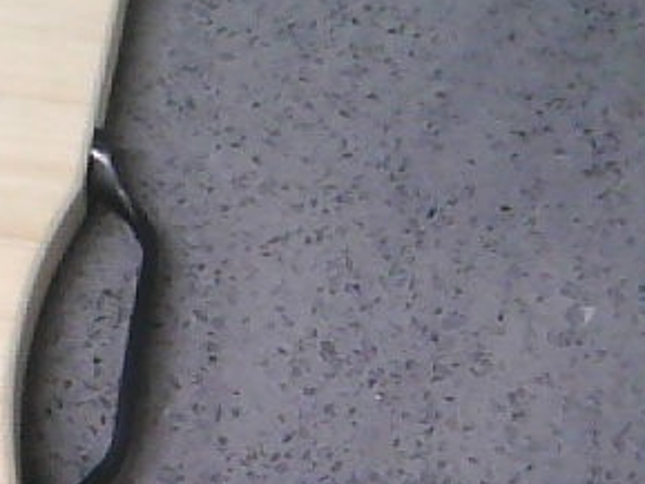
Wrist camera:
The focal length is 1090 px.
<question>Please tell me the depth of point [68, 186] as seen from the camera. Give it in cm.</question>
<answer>26.2</answer>
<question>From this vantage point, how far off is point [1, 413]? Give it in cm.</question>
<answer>23.0</answer>
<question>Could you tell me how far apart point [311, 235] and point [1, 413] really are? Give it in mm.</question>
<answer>93</answer>
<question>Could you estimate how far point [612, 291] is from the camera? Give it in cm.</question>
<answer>28.5</answer>
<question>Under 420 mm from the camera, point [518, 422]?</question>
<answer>Yes</answer>
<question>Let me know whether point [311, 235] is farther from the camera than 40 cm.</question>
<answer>No</answer>
